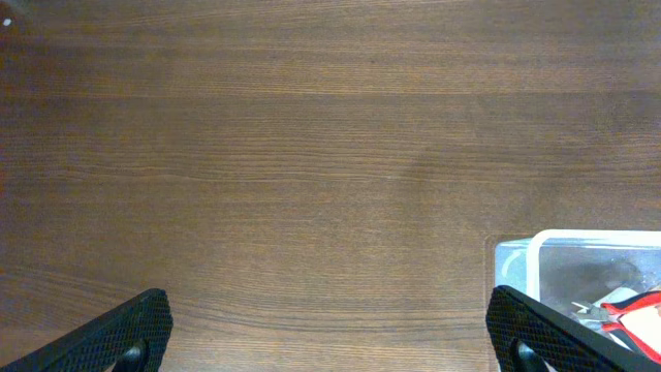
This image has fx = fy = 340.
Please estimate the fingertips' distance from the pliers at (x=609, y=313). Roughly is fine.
38 cm.
